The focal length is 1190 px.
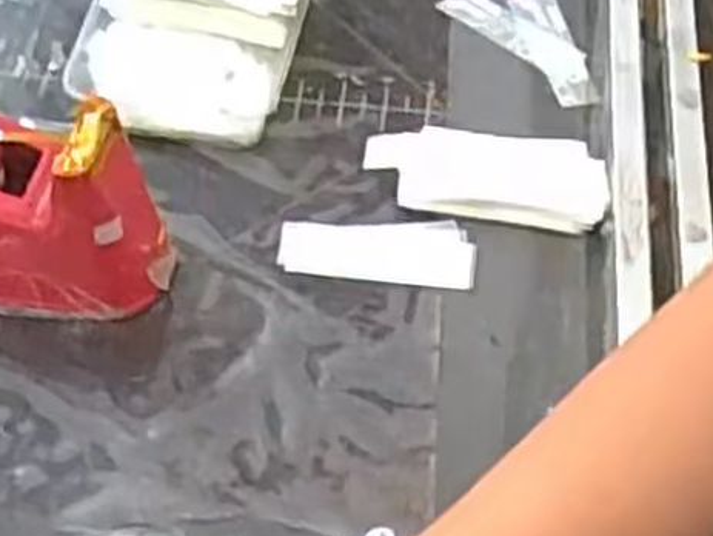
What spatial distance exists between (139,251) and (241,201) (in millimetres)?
98

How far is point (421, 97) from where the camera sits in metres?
0.703

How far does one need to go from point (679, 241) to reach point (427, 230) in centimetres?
13.2

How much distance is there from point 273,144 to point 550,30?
19.6 centimetres

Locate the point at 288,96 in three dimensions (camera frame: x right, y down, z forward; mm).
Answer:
(-41, -103, 717)

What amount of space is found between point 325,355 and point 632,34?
11.87 inches

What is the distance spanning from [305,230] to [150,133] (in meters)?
0.109

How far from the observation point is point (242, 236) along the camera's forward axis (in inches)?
25.29

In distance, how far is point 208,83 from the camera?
0.676 m

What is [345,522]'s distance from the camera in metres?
0.543

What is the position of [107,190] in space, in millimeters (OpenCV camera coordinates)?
(-116, -36, 549)

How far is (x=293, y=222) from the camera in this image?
2.098 ft

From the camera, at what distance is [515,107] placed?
70.3 cm

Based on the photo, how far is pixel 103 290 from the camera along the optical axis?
58.3cm

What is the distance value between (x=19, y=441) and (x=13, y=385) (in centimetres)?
3.2

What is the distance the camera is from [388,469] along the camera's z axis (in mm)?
560

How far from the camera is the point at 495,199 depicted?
2.114ft

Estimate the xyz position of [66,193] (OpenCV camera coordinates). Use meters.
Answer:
(-0.133, -0.034, 0.542)
